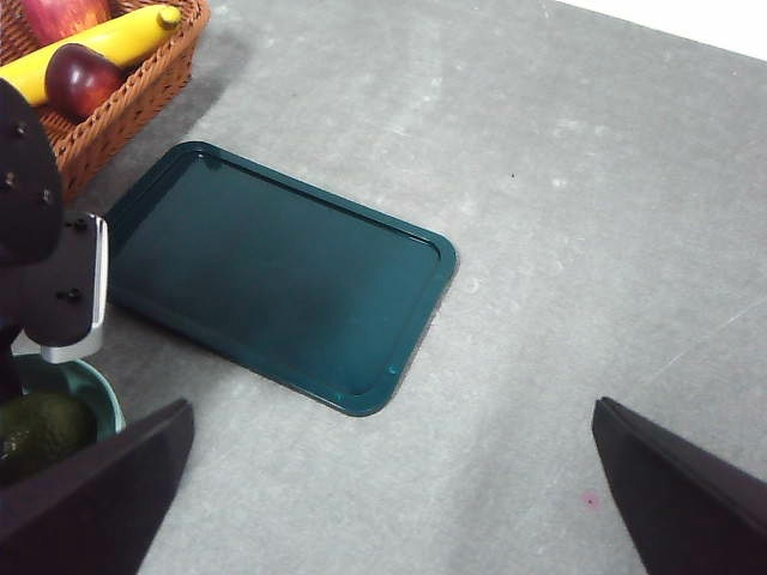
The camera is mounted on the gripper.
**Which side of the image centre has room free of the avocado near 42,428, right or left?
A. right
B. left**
A

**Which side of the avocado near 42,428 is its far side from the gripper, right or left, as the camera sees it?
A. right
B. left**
B

